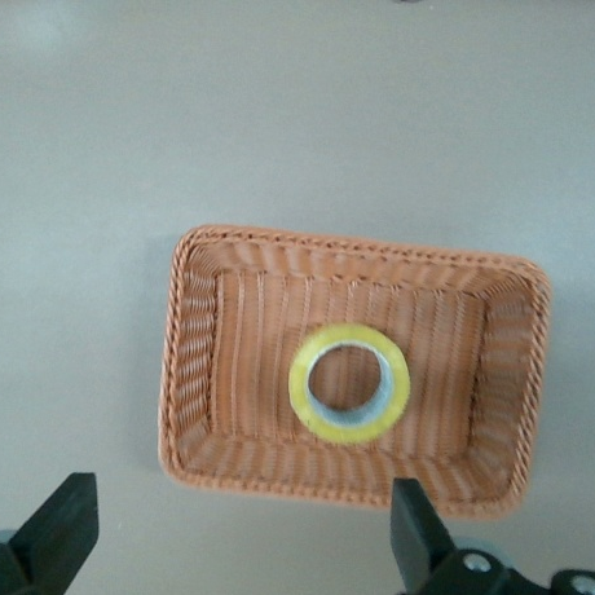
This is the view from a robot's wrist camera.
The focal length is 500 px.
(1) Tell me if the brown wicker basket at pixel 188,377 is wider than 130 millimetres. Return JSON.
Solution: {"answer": true}
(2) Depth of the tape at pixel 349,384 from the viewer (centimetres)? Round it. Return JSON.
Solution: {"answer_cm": 52}
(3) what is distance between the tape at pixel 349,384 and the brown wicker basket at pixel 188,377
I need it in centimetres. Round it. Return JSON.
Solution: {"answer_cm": 16}
